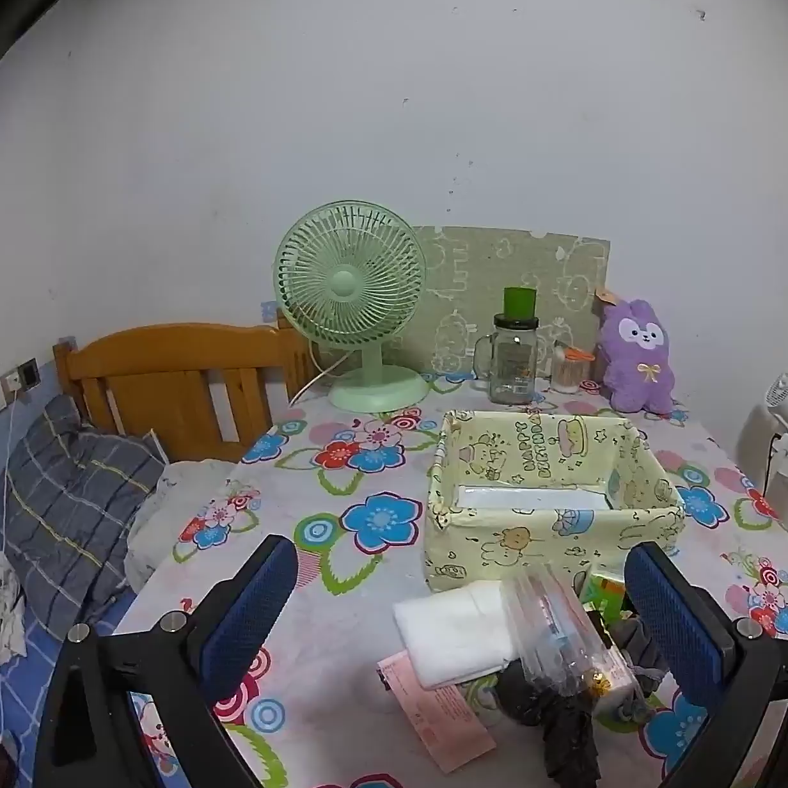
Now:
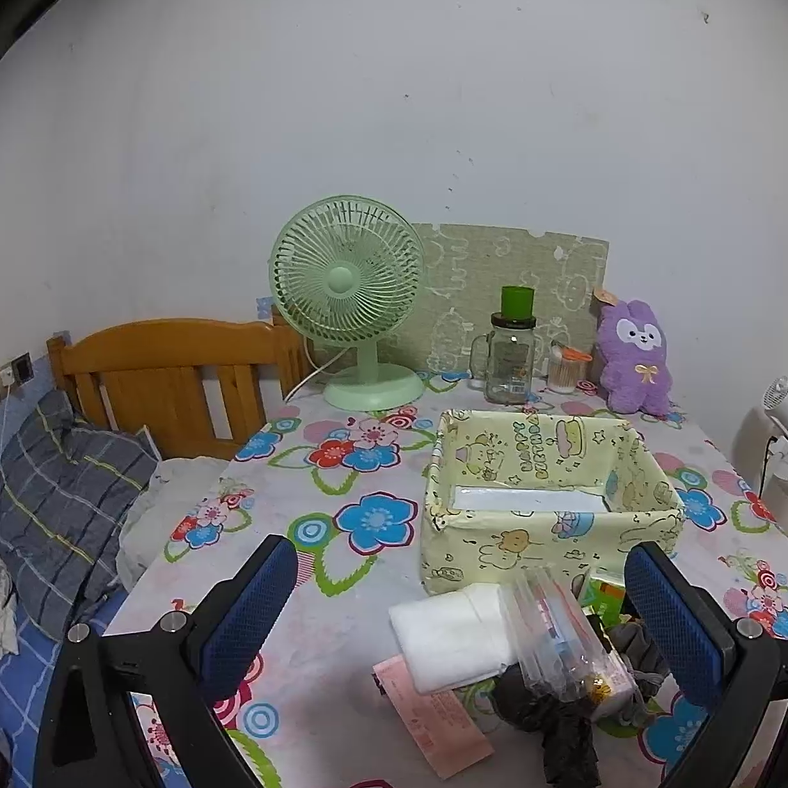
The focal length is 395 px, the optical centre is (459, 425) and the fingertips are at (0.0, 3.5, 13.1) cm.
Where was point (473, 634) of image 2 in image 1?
[475, 630]
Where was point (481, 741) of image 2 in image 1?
[484, 735]
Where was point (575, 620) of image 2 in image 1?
[576, 616]
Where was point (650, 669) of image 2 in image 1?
[650, 664]
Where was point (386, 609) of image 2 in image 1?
[391, 606]
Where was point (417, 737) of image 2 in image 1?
[421, 731]
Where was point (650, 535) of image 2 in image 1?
[650, 532]
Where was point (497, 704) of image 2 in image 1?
[499, 699]
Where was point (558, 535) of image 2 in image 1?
[558, 532]
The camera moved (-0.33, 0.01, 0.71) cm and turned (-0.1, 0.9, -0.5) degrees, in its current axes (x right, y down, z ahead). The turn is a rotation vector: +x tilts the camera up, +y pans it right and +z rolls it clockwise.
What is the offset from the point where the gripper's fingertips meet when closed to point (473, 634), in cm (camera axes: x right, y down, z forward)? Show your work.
Match in image 1: (475, 630)
Lens distortion: too large to triangulate
Depth: about 23.6 cm
Right of the camera: about 0.9 cm
Down from the camera: about 13.9 cm
Offset = (right, down, depth) - fingertips = (0.9, 13.9, 23.6) - (0.0, 3.5, 13.1) = (0.9, 10.4, 10.5) cm
Between the fingers? no
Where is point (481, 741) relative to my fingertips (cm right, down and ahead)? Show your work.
Match in image 1: (484, 735)
Lens distortion: too large to triangulate
Depth: about 18.4 cm
Right of the camera: about 1.4 cm
Down from the camera: about 19.3 cm
Offset = (right, down, depth) - fingertips = (1.4, 19.3, 18.4) - (0.0, 3.5, 13.1) = (1.4, 15.8, 5.3) cm
Between the fingers? no
